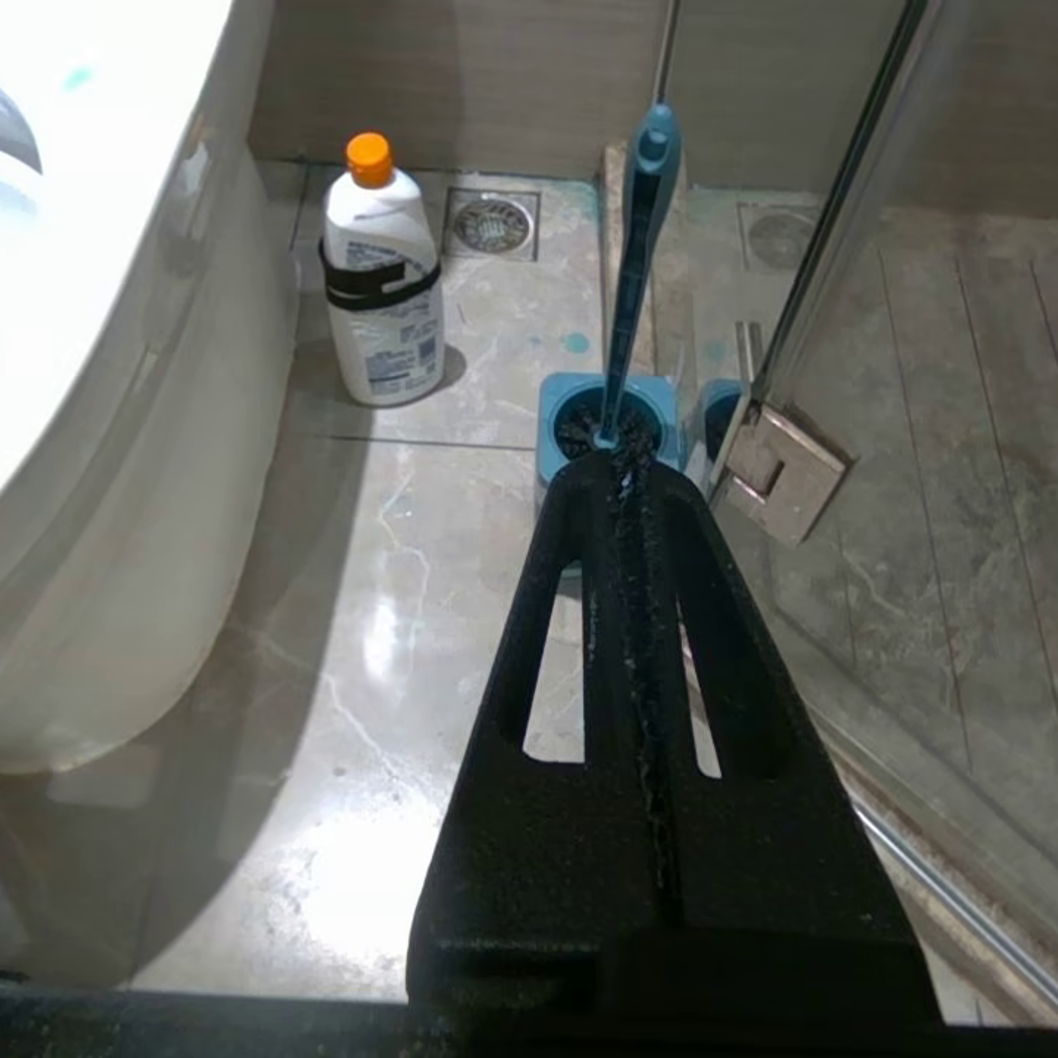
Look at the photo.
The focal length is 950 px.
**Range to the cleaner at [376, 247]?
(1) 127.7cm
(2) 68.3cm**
(2) 68.3cm

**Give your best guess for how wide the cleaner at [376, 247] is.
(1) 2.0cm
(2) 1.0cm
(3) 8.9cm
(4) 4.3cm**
(3) 8.9cm

